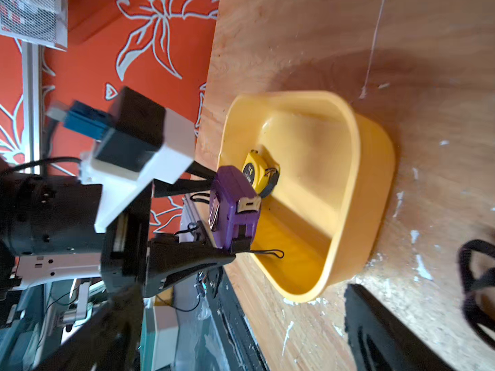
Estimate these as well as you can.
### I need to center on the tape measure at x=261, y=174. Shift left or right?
Right.

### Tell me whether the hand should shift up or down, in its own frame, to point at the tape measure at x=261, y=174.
Down.

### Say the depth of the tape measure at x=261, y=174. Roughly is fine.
33 cm.

